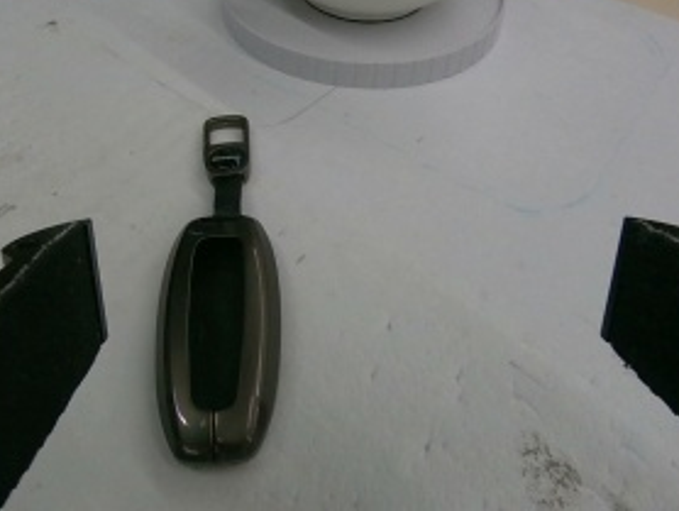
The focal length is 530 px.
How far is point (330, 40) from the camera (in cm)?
27.4
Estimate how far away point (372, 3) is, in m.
0.262
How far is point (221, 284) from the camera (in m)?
0.183
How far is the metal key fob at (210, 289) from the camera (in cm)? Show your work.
True size ≈ 3.9 cm
Edges: (162, 289), (277, 289)
Size in the image = 277 - 162 = 115 px
Distance from the camera = focal length × true size / size in the image = 530 × 3.9 / 115 = 18.0 cm
